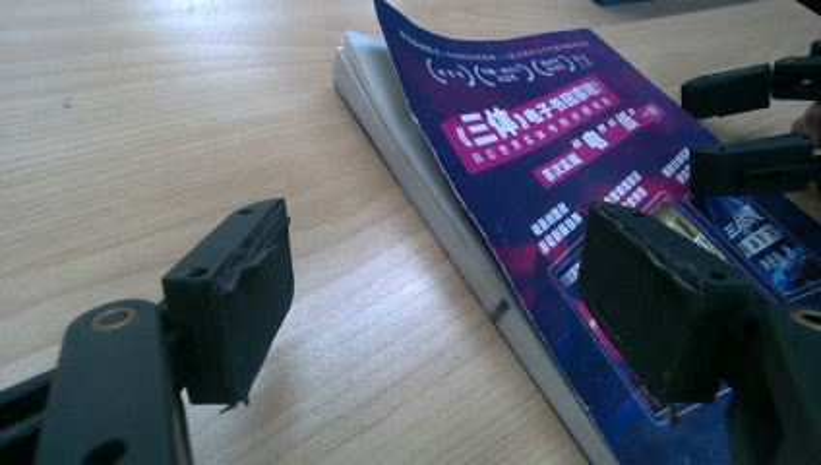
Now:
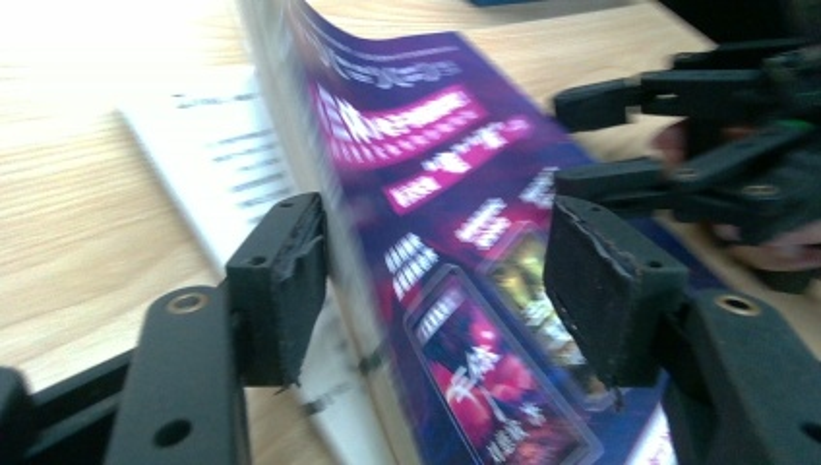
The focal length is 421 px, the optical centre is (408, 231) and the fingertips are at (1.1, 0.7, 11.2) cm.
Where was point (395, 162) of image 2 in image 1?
[541, 144]
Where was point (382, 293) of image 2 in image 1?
[525, 251]
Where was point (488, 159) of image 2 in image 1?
[624, 138]
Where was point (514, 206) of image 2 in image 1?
[649, 178]
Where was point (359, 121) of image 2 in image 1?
[507, 118]
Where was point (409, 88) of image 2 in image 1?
[552, 77]
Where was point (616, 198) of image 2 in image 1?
[762, 171]
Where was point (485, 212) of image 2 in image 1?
[626, 182]
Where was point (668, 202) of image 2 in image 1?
[817, 176]
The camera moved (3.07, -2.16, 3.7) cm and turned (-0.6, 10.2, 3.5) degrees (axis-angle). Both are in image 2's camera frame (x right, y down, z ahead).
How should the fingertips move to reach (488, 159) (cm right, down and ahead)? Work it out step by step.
Match in image 1: (624, 138)
Lens distortion: small
Corrected for the turn = (624, 138) rotated by (0.6, -10.2, -3.5) degrees = (531, 130)
Parallax in x = 531 - 488 = 43 px
Pixels from centre = 531 - 408 = 123 px
Depth = (focal length * move right - pixels from centre * move ahead) / parallax = (421 * 3.07 - 123 * 3.7) / 43 = (1292.47 - 455.1) / 43 = 837.37 / 43 = 19.5 cm
Right of the camera = (x - centre x) * depth / focal length = (488 - 408) * 19.5 / 421 = 3.7 cm
Down from the camera = (y - centre y) * depth / focal length = (159 - 231) * 19.5 / 421 = -3.3 cm
Offset = (right, down, depth) - fingertips = (3.7, -3.3, 19.5) - (1.1, 0.7, 11.2) = (2.6, -4.0, 8.3) cm
Would the fingertips close on that exact spot? no
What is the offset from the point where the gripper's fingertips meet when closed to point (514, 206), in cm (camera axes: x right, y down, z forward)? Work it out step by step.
Match in image 1: (649, 178)
Lens distortion: small
Corrected for the turn = (649, 178) rotated by (0.6, -10.2, -3.5) degrees = (555, 167)
Parallax in x = 555 - 514 = 41 px
Pixels from centre = 555 - 408 = 147 px
Depth = (focal length * move right - pixels from centre * move ahead) / parallax = (421 * 3.07 - 147 * 3.7) / 41 = (1292.47 - 543.9) / 41 = 748.57 / 41 = 18.3 cm
Right of the camera = (x - centre x) * depth / focal length = (514 - 408) * 18.3 / 421 = 4.6 cm
Down from the camera = (y - centre y) * depth / focal length = (206 - 231) * 18.3 / 421 = -1.1 cm
Offset = (right, down, depth) - fingertips = (4.6, -1.1, 18.3) - (1.1, 0.7, 11.2) = (3.5, -1.8, 7.1) cm
Would the fingertips close on that exact spot? no
